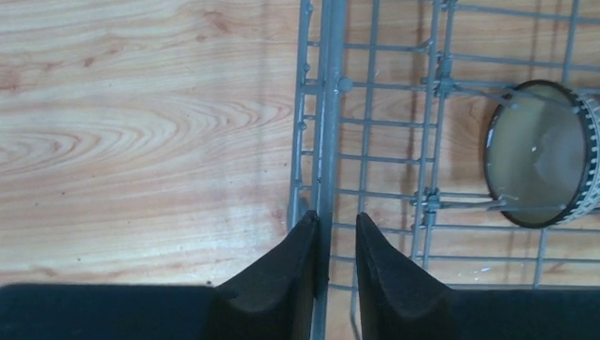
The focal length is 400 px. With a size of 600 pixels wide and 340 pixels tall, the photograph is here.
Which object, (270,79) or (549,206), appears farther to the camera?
(270,79)

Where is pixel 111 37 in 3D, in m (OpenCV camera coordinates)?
(-0.158, -0.112, 0.354)

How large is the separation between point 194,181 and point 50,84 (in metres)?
0.144

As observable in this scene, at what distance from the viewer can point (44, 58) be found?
357 millimetres

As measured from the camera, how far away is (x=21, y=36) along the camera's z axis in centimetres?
35.4

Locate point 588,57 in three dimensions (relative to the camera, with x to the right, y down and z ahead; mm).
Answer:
(273, -106, 354)

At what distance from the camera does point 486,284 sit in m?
0.388

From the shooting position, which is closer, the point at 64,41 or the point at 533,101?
the point at 533,101

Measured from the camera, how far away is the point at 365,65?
1.165ft

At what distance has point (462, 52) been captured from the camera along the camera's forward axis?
35.4 cm

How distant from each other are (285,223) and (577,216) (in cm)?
23.7

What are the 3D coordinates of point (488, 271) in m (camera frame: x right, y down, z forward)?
(0.188, 0.101, 0.386)

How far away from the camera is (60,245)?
0.381 meters

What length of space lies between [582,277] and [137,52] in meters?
0.478

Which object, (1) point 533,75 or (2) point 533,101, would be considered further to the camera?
(1) point 533,75

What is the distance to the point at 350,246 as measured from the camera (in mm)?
381

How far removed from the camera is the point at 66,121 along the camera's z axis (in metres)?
0.364

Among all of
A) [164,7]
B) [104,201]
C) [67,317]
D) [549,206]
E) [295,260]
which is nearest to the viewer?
[67,317]

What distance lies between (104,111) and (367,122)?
230 mm

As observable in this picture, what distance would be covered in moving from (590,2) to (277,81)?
300 millimetres

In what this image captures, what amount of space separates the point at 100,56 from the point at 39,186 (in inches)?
4.96

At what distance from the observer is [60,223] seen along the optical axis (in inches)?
14.87

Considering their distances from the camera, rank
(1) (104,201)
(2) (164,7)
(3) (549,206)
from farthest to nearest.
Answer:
(1) (104,201) > (2) (164,7) > (3) (549,206)
